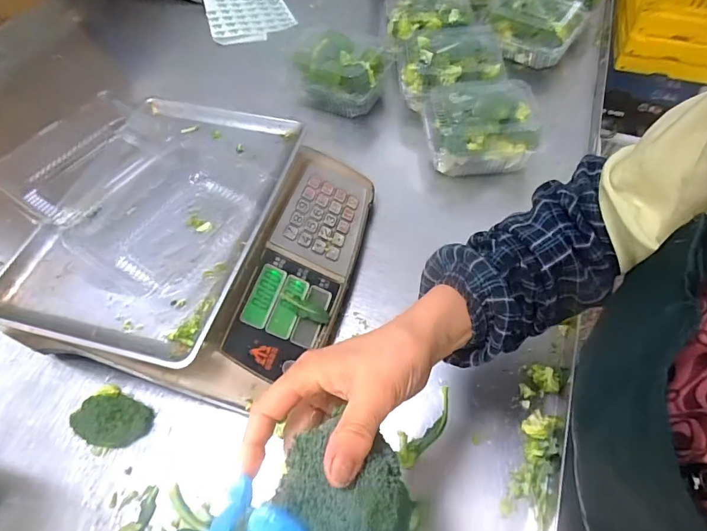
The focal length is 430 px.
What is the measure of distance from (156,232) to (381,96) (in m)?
0.421

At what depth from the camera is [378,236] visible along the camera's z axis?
60.7 cm

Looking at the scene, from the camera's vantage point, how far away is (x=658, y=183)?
0.845ft

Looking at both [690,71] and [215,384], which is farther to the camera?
[690,71]

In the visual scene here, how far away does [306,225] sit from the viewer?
0.545 m

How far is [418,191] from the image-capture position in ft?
2.558

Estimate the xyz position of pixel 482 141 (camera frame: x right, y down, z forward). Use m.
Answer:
(0.185, -0.177, 0.589)

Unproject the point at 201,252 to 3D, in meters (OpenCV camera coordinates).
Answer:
(-0.166, -0.016, 0.488)

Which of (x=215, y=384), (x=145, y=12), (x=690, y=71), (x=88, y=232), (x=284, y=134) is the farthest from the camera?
(x=145, y=12)

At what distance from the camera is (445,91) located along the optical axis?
642 mm

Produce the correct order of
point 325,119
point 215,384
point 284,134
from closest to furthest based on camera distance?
point 215,384, point 284,134, point 325,119

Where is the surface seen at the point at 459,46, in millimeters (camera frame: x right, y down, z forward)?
(173, -358, 667)

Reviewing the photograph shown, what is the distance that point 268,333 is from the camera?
0.488 metres

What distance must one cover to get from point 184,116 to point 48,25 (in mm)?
566

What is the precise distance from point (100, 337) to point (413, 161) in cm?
54.5

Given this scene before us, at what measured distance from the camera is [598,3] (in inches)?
30.30

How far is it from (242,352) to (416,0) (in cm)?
71.2

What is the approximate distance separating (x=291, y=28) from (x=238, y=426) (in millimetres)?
755

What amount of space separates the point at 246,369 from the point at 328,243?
0.585 ft

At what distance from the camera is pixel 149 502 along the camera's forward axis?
0.465 meters

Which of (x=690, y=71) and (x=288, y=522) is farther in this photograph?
(x=690, y=71)

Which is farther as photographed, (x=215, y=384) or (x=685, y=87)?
(x=685, y=87)

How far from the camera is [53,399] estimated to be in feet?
1.758
